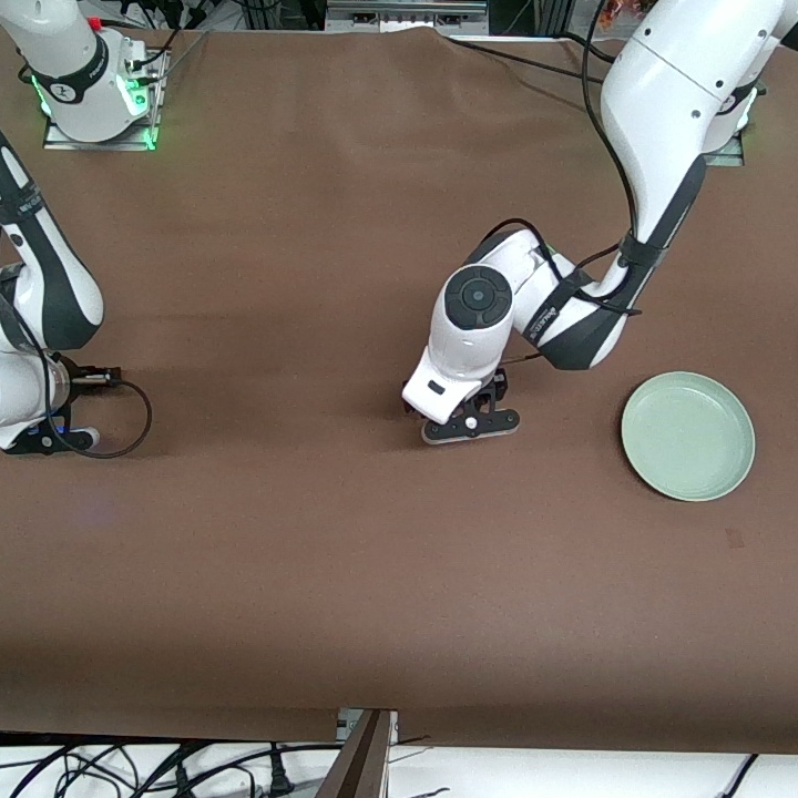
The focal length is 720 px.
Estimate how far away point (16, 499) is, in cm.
105.9
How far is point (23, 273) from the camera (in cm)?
77.6
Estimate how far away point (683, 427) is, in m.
1.090
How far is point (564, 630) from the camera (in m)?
1.001
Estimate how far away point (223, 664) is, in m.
0.984
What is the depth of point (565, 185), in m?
1.232
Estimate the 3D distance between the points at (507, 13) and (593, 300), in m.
1.973
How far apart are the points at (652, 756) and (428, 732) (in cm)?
29.7
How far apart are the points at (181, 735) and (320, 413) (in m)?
0.478
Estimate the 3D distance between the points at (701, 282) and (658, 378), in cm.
19.5
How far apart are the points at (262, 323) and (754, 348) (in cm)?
77.6
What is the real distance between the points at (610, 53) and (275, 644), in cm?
115.1
